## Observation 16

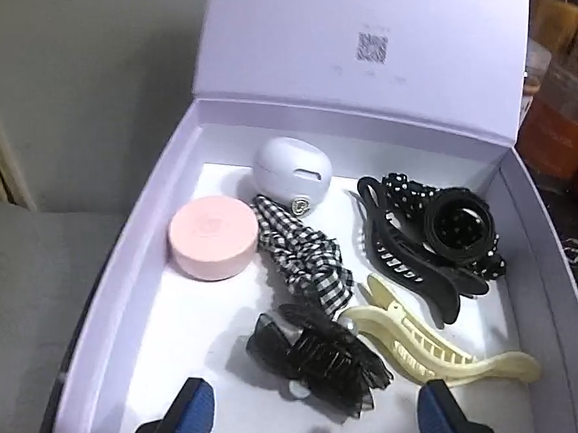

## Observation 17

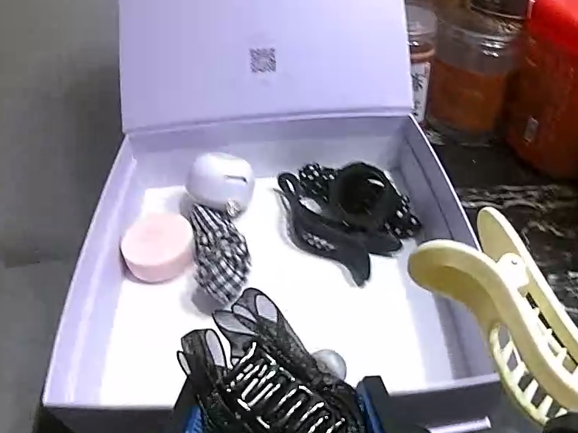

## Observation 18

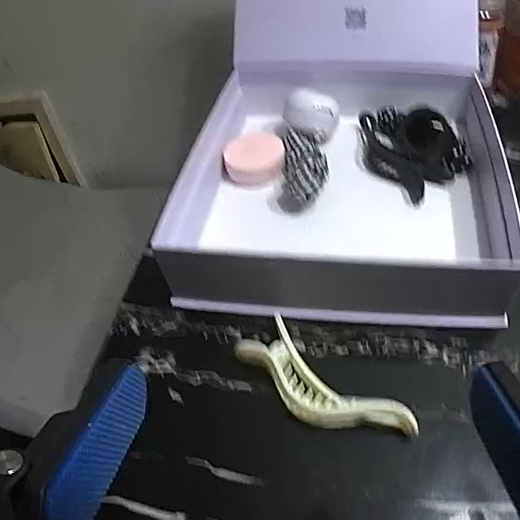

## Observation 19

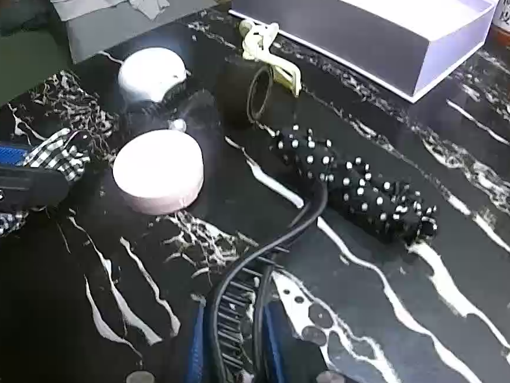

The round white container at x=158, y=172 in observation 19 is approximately 2 inches in width.
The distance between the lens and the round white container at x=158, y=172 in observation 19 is 7 inches.
